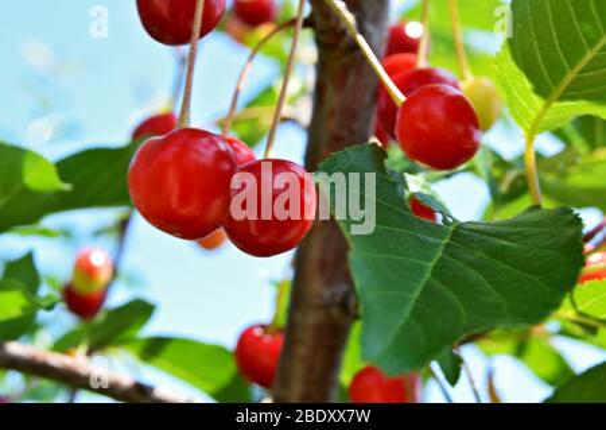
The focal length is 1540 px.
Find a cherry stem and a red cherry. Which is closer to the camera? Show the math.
Cherry stem: at (248, 72), depth ≈ 37.9 cm
Red cherry: at (183, 182), depth ≈ 32.2 cm
Depths: 32.2 < 37.9
Closer to the camera: red cherry
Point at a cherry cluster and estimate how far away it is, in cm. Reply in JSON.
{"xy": [89, 283], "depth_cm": 59.3}
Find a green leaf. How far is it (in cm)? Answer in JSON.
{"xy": [450, 271], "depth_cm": 30.4}
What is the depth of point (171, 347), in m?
0.537
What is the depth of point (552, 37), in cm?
35.2
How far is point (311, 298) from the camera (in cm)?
41.7
